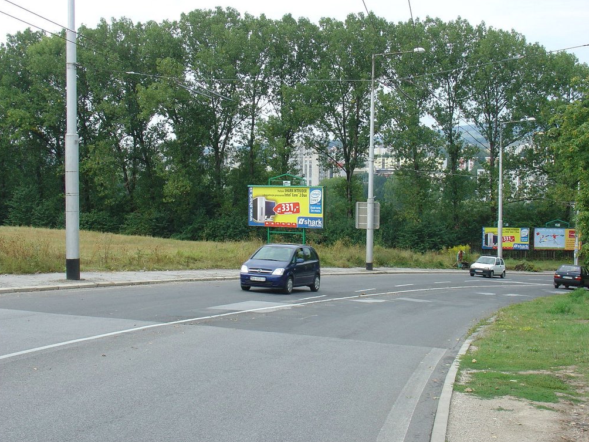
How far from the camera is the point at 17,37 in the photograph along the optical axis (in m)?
61.2

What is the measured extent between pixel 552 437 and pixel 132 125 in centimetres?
5725

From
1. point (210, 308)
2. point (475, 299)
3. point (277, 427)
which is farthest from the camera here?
point (475, 299)

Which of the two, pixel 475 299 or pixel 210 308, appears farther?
pixel 475 299

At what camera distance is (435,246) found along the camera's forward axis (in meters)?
62.7

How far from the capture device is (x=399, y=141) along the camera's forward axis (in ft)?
196

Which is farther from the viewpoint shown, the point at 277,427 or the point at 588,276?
the point at 588,276

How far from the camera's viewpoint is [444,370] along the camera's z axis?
30.1 feet

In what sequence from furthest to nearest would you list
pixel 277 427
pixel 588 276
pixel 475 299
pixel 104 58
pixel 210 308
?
pixel 104 58, pixel 588 276, pixel 475 299, pixel 210 308, pixel 277 427

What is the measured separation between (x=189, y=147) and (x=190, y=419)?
5491 centimetres

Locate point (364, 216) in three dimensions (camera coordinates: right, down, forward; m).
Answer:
(4.26, -0.29, 37.54)

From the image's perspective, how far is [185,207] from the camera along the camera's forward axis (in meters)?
60.3

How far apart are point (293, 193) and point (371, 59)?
94.1 feet

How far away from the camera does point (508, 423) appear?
600 cm

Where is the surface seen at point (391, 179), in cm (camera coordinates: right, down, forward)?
(1091, -471, 6935)

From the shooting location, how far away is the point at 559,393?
728cm

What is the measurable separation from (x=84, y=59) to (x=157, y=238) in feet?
62.1

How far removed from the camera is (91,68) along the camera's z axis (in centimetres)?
5615

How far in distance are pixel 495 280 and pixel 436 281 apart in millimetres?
6857

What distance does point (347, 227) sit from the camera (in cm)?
5776

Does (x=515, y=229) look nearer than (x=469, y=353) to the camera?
No

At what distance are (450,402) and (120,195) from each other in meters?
59.4

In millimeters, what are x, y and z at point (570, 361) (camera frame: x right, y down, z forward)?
(4245, 2156, 9439)
